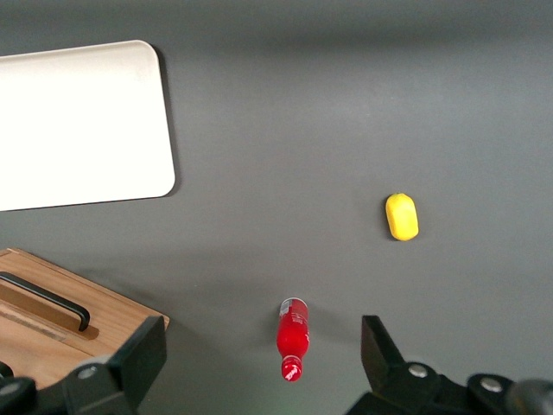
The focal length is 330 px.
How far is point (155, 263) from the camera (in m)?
0.622
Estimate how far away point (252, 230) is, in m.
0.605
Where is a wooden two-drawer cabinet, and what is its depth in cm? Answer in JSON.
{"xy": [60, 319], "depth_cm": 50.5}
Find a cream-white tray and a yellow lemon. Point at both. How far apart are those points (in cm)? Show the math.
Cream-white tray: at (77, 121), depth ≈ 58.3 cm
Yellow lemon: at (401, 216), depth ≈ 54.6 cm
Gap across the image ≈ 58.2 cm
Depth gap = 58.3 - 54.6 = 3.7 cm
Total distance = √(gap across the image² + depth gap²) = √(58.2² + 3.7²) = 58.3 cm
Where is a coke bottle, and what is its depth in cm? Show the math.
Location: (293, 336)
Edges: (276, 339), (309, 339)
Span in pixels = 309 - 276 = 33 px
Actual span ≈ 5.1 cm
Distance from the camera = focal length × actual span / span in pixels = 330 × 5.1 / 33 = 51.0 cm
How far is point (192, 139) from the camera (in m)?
0.582
